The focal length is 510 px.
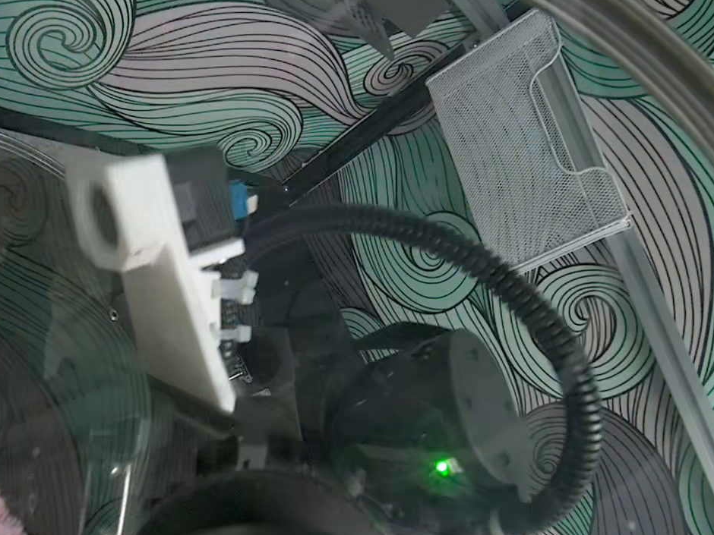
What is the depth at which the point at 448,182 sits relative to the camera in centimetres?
82.1

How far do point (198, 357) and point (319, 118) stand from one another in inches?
27.57

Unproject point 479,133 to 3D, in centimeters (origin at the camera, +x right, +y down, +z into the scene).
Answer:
(15.2, -15.8, 73.4)

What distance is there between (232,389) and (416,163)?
71.6 centimetres

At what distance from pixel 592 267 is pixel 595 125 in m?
0.164

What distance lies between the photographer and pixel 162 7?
53.3 cm

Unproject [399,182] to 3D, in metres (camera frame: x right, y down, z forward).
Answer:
(0.059, -0.123, 0.868)

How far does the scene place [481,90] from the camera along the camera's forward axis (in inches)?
28.83

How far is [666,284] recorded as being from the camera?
69.2 centimetres

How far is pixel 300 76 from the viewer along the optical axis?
2.361 feet

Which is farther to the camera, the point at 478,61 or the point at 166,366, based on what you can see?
the point at 478,61

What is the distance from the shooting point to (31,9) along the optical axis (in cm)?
46.3

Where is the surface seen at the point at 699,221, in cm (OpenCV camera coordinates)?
(38.1, -4.3, 67.7)

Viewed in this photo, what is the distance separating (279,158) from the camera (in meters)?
0.877

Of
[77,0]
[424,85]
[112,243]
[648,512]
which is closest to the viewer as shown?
[112,243]

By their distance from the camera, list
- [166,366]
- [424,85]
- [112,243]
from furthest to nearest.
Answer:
[424,85] > [166,366] > [112,243]

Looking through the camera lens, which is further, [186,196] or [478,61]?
[478,61]

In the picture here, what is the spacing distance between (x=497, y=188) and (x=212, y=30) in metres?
0.402

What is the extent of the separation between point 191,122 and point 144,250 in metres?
0.597

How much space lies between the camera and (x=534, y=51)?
711mm

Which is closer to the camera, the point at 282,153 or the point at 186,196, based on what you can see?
the point at 186,196

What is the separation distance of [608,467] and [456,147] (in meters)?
0.442

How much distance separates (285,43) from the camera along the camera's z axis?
65.7 cm
